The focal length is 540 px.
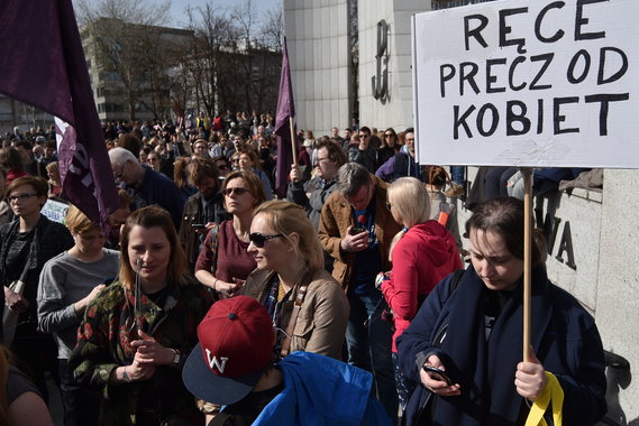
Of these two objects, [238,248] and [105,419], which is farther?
[238,248]

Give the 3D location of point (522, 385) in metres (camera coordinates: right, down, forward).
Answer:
(0.70, 0.59, 1.89)

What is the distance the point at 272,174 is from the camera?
41.7 ft

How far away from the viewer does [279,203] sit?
314 centimetres

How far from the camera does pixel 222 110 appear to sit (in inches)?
1874

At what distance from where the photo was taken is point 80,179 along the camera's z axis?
3494mm

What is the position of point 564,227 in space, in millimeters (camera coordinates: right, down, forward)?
(1922, 107, 4199)

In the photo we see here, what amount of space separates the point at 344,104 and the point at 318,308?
803 inches

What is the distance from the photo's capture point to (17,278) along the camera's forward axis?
13.9 ft

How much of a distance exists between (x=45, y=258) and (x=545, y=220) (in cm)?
401

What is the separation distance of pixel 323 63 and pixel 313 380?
2181 centimetres

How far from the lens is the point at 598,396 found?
2.02 metres

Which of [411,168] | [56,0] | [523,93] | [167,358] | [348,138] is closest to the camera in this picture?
[523,93]

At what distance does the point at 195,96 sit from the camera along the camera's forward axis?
48917mm

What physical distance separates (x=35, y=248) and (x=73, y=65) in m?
1.63

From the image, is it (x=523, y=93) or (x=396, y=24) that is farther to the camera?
(x=396, y=24)

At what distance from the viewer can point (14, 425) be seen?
2036 mm

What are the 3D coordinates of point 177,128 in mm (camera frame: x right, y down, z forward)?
(-6460, -3909, 24835)

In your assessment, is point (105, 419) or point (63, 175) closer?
point (105, 419)

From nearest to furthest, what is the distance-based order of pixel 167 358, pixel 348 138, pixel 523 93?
1. pixel 523 93
2. pixel 167 358
3. pixel 348 138

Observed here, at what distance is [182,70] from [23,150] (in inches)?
1519

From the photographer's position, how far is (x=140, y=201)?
553cm

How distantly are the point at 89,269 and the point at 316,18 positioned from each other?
20949mm
